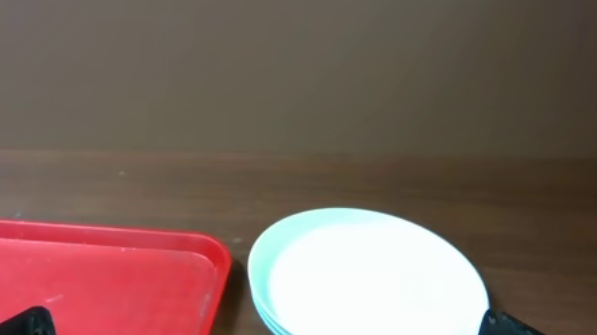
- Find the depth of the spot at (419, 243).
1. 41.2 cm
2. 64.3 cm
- 1.
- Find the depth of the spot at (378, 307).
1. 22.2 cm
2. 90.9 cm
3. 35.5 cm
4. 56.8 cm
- 3.
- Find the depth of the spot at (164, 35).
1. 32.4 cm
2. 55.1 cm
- 2.
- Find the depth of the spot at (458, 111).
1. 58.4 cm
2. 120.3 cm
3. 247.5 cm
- 1.
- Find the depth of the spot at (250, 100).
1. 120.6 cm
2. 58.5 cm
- 2.
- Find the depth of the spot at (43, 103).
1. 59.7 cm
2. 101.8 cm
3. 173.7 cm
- 1.
